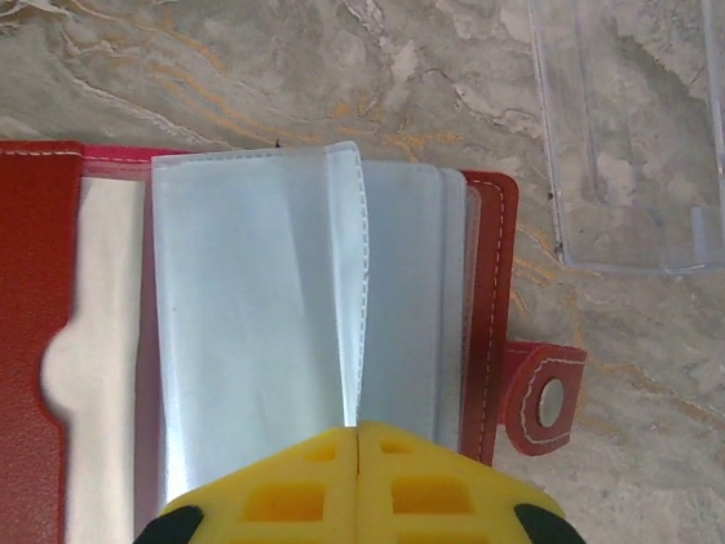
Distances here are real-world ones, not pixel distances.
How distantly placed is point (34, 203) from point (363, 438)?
89 mm

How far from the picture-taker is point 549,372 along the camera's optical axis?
129 millimetres

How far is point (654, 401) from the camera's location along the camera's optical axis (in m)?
0.135

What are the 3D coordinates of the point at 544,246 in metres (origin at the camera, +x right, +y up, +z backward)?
(0.046, 0.007, -0.128)

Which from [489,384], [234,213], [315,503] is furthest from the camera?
[489,384]

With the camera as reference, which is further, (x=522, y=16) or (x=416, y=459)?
(x=522, y=16)

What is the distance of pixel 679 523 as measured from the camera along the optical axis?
139 millimetres

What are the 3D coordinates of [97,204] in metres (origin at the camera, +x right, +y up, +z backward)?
(-0.060, 0.015, -0.111)

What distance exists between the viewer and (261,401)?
4.26 inches

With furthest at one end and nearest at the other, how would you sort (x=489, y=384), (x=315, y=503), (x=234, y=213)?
(x=489, y=384) > (x=234, y=213) > (x=315, y=503)

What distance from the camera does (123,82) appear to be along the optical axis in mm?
115

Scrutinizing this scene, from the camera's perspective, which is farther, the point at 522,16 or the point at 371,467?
the point at 522,16

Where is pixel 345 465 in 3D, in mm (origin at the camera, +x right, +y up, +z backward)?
(-3, -29, -76)

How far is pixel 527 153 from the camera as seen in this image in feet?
0.413

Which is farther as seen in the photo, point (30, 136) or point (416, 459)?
point (30, 136)

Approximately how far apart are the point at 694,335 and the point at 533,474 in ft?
0.185

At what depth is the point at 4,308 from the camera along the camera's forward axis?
0.362 feet

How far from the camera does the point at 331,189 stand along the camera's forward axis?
10.5 centimetres

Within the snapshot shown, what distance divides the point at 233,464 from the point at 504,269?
3.08 inches

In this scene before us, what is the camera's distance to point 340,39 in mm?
119

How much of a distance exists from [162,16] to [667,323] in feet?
0.485

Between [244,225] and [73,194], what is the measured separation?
4.2cm

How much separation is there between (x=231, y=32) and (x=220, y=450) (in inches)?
3.75
